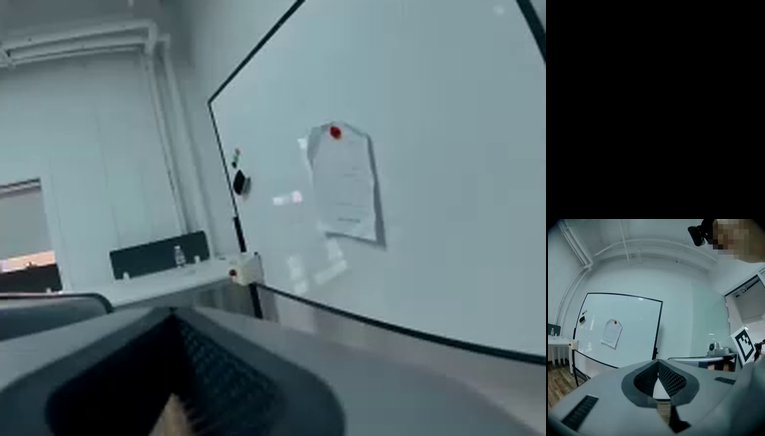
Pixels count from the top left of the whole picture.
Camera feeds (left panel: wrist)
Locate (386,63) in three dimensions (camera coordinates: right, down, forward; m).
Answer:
(0.238, -0.288, 0.551)

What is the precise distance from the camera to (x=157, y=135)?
2.057m

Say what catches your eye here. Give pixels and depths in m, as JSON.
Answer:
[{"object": "paper", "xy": [345, 184], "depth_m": 0.743}]

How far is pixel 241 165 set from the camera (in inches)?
43.84

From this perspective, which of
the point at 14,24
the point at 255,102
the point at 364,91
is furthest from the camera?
the point at 14,24

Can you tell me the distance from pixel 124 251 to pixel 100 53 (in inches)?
62.21

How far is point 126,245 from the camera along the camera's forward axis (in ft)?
6.557

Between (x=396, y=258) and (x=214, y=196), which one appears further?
(x=214, y=196)

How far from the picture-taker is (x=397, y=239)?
67.4 centimetres

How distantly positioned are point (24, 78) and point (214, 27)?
5.069ft

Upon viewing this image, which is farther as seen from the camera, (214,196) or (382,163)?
(214,196)

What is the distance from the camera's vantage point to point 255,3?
1.265 meters

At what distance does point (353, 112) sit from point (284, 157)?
28.6 centimetres

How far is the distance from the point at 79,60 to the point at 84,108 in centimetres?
43.2

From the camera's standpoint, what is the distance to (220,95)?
108.6 centimetres

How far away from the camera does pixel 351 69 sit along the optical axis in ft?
2.024

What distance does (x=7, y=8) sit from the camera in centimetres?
129.2

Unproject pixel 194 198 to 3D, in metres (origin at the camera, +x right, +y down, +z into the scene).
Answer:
(-0.568, -0.138, 2.138)
